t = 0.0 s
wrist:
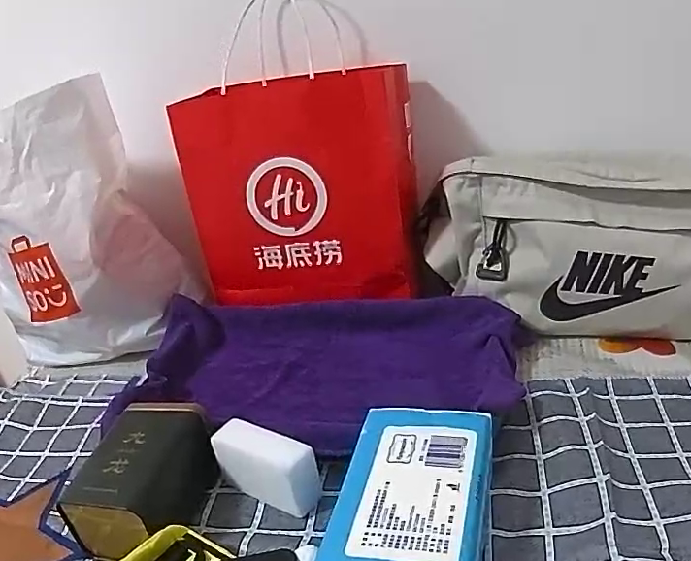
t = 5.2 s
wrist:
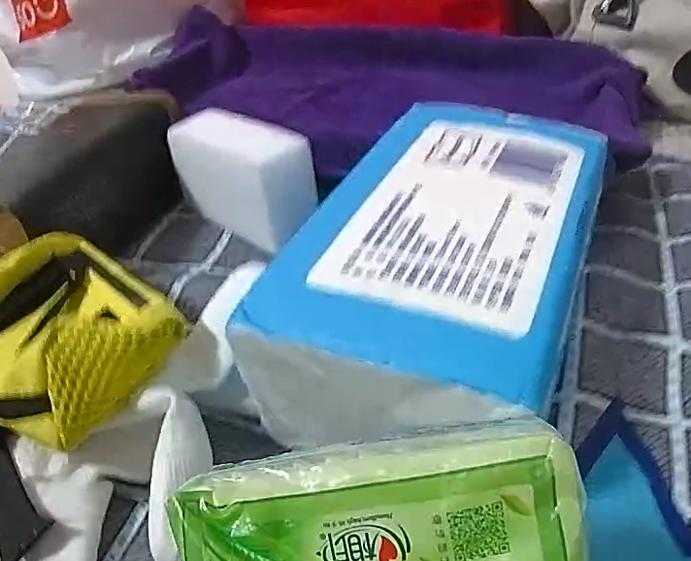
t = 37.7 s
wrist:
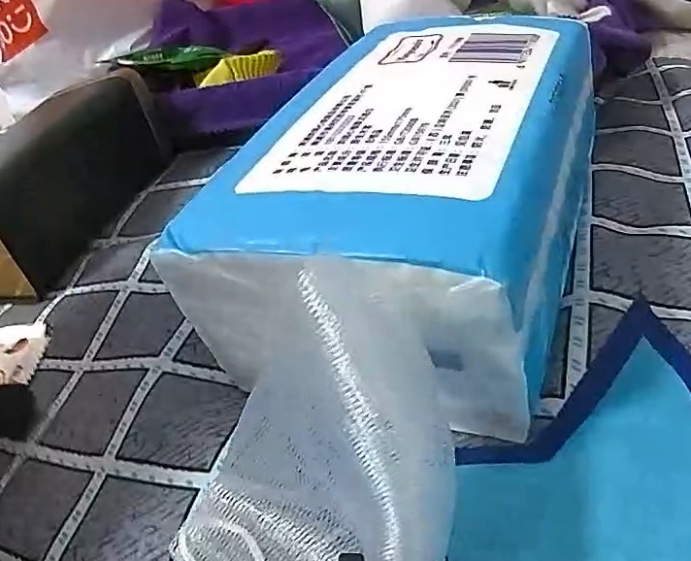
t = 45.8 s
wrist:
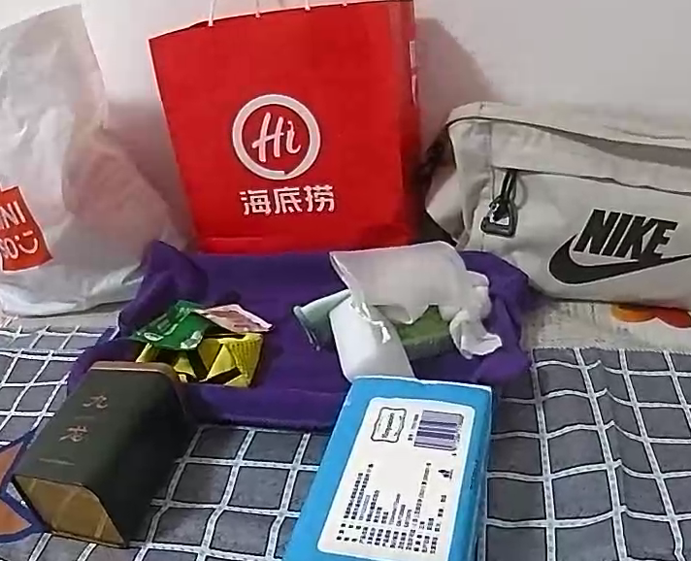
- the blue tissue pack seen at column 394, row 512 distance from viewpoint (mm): 281
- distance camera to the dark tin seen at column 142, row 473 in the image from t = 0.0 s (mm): 385
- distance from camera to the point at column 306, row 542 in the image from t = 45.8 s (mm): 272
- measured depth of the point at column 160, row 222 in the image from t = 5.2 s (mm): 319
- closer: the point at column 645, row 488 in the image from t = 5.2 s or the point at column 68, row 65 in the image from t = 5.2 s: point at column 645, row 488 in the image from t = 5.2 s
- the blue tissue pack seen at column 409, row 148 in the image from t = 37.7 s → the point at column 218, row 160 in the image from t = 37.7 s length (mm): 186
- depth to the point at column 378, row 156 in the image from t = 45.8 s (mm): 544
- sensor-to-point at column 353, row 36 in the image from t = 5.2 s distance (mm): 470
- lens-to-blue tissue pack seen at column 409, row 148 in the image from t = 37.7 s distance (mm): 141
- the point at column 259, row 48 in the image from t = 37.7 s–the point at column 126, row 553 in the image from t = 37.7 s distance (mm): 410
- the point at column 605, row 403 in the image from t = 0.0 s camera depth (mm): 478
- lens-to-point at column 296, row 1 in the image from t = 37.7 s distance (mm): 456
